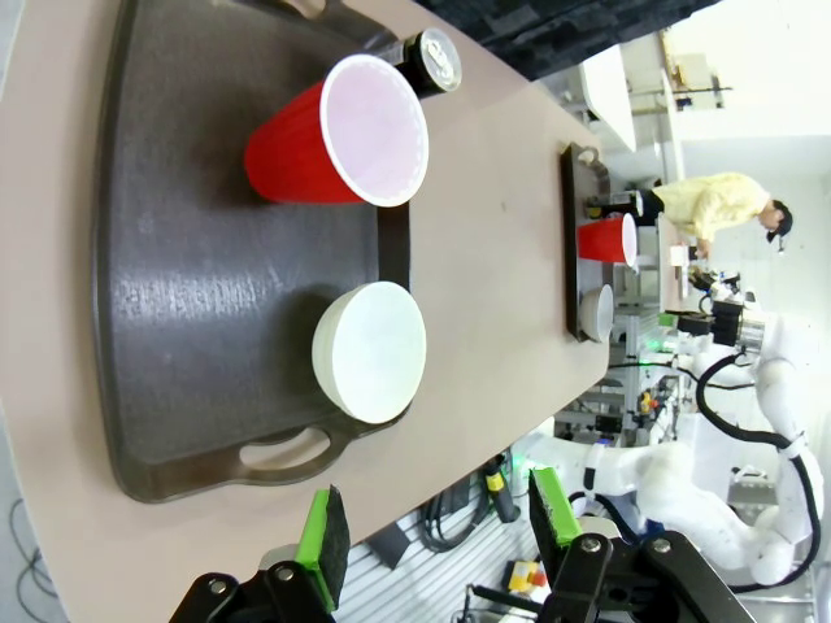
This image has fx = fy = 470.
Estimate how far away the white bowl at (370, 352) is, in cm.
37.6
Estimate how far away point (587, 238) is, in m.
0.86
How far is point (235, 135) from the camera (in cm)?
33.3
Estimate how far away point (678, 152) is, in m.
2.92
